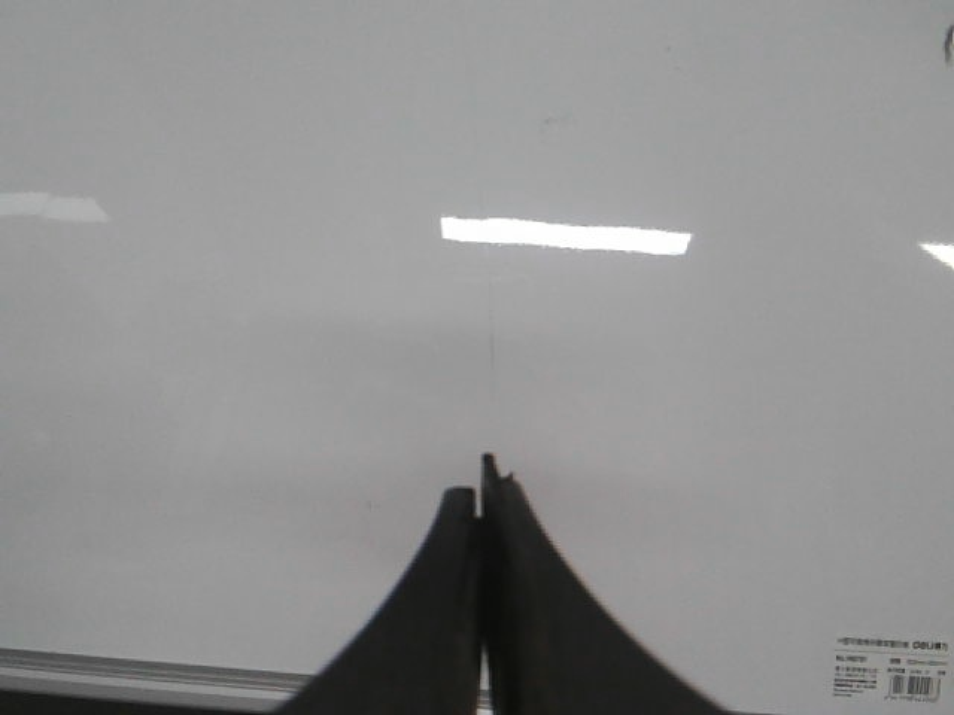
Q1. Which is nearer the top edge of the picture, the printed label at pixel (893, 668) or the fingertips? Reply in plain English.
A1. The fingertips are nearer the top of the picture than the printed label at pixel (893, 668).

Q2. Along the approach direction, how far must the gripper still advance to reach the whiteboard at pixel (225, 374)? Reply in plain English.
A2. Estimated 18.9 cm.

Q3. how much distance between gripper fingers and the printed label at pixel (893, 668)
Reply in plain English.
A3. Around 28.6 cm, I'd say.

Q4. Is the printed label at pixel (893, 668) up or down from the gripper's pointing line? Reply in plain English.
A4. The gripper should go down.

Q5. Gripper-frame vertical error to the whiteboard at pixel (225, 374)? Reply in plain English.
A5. It's 5.3 cm down in the gripper's frame.

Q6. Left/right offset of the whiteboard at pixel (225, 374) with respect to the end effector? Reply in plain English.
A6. Probably 10.9 cm to the left.

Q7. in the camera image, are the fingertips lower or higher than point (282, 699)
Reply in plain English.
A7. The fingertips are higher in the camera image.

